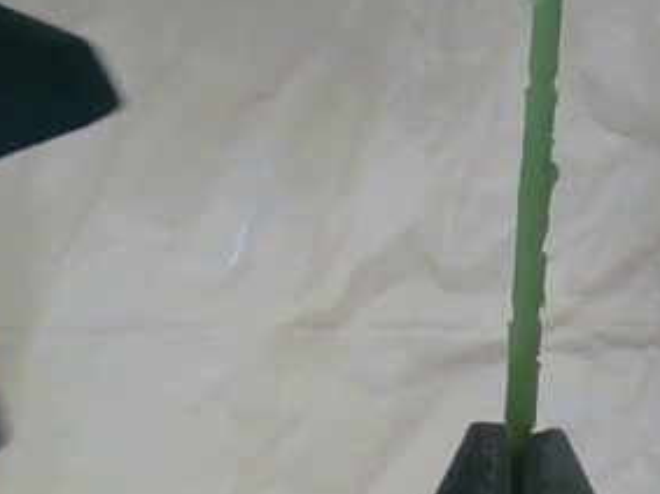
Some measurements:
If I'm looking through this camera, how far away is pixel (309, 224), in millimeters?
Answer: It's 306 millimeters away.
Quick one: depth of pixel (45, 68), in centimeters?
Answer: Pixel (45, 68) sits about 18.0 centimeters away.
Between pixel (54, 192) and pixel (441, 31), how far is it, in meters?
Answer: That's roughly 0.151 meters.
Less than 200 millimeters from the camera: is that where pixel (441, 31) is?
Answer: nope
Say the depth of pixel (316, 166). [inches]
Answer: I'd estimate 11.8 inches.
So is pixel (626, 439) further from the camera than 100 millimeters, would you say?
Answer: yep
